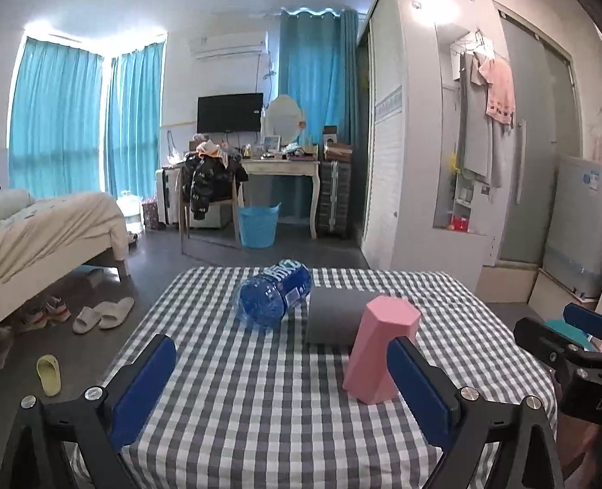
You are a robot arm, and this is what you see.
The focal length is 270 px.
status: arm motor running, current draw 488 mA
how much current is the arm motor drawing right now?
the arm motor is drawing 488 mA.
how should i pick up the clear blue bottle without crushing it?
grip it gently around the middle and lift it slowly, since thin plastic can dent easily.
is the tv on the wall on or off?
it looks off, the screen is dark
Under 50 centimeters from the camera, the pink faceted cup located at 379,350? (Y/N)
Y
Does the gap between the lens and the grey cylinder located at 336,320 exceed 20 centimeters? (Y/N)
Y
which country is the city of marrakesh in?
morocco
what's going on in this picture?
a robot's grippers are in front of a checked cloth with a few objects on it, in a bedroom with a bed, a desk and a wall-mounted tv.
